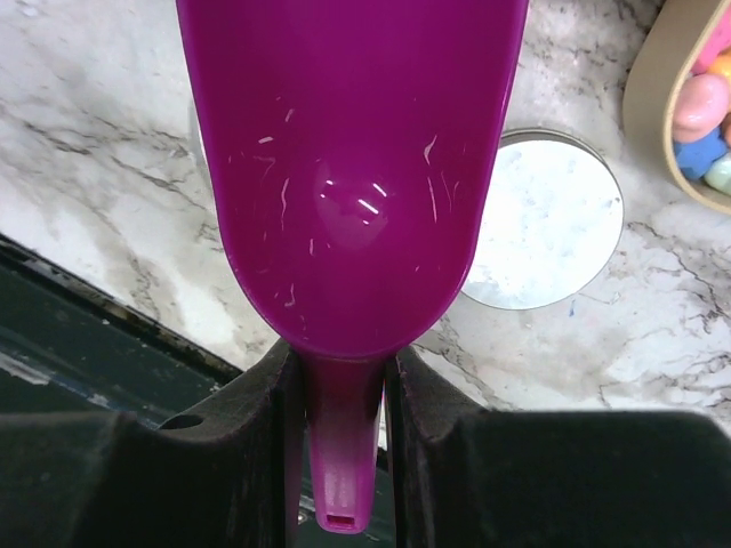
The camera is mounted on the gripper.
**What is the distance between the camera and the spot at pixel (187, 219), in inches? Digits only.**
8.8

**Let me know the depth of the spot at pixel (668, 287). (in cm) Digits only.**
22.0

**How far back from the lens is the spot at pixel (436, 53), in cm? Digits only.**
9.4

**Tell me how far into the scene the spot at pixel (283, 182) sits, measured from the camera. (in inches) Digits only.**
4.2

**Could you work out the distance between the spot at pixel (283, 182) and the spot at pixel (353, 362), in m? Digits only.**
0.047

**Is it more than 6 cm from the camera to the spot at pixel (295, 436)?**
yes

